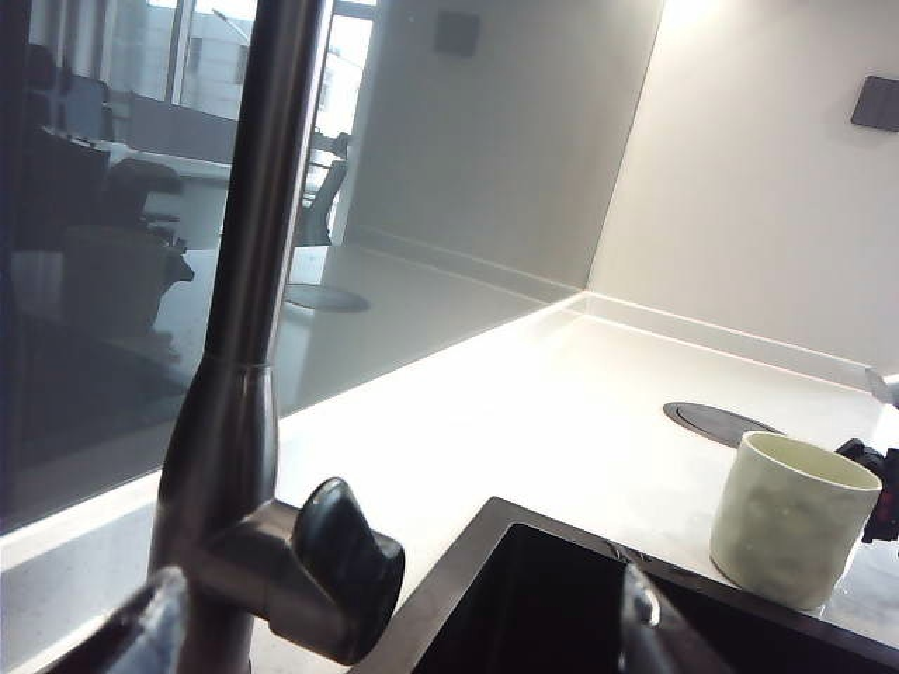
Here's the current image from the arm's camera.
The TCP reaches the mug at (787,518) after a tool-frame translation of 218 millimeters to the right, 224 millimeters down and 245 millimeters forward.
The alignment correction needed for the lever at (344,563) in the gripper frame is 24 millimeters to the left and 63 millimeters down.
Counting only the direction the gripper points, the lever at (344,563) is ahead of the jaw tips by 61 millimeters.
